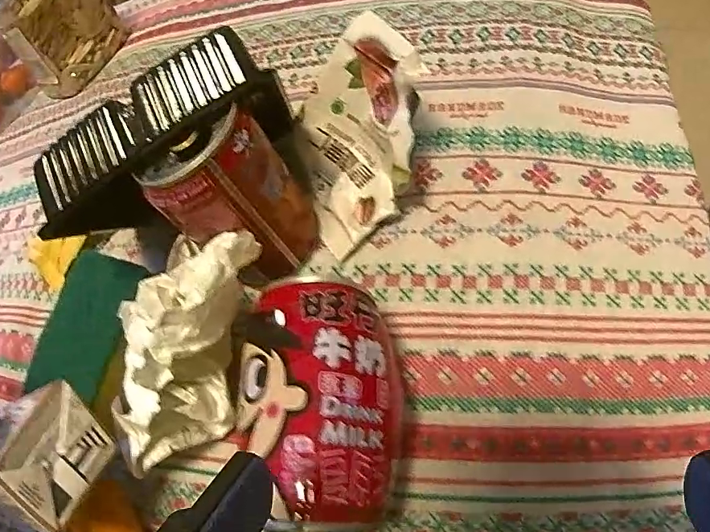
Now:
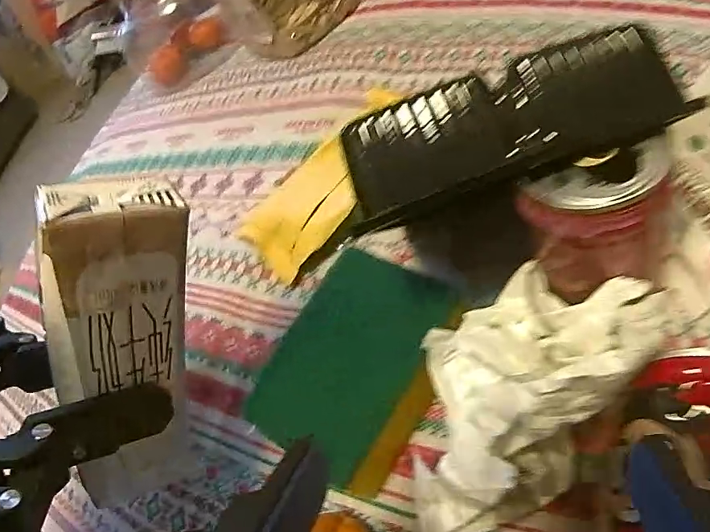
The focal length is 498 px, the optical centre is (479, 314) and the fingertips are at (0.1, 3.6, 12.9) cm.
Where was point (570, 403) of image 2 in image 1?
[178, 336]
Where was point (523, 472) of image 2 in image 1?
[175, 400]
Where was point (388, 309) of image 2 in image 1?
[106, 294]
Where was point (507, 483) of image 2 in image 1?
[154, 408]
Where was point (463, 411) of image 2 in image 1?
[129, 358]
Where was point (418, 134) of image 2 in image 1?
[77, 152]
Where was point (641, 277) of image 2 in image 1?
[243, 230]
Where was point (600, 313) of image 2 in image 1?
[204, 263]
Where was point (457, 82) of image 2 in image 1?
[102, 109]
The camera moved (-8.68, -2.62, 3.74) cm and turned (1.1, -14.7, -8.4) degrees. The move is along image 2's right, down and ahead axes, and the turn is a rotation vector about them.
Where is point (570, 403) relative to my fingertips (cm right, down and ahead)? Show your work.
Match in image 1: (178, 336)
Lens distortion: too large to triangulate
Depth by eye ≈ 13.1 cm
Right of the camera = (x − centre x) × depth ÷ focal length = (570 − 479) × 13.1 ÷ 498 = 2.4 cm
Down from the camera = (y − centre y) × depth ÷ focal length = (403 − 314) × 13.1 ÷ 498 = 2.3 cm
From the fingertips = (right, down, depth) − fingertips = (2.4, 2.3, 13.1) − (0.1, 3.6, 12.9) = (2.3, -1.3, 0.2) cm
Is that point where the fingertips would close? maybe
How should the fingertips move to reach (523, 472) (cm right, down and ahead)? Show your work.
Match in image 1: (175, 400)
Lens distortion: too large to triangulate
Depth by eye ≈ 14.4 cm
Right of the camera ≈ 1.3 cm
Down from the camera ≈ 4.8 cm
From the fingertips = (right, down, depth) − fingertips = (1.3, 4.8, 14.4) − (0.1, 3.6, 12.9) = (1.2, 1.2, 1.5) cm
Is that point where the fingertips would close? maybe
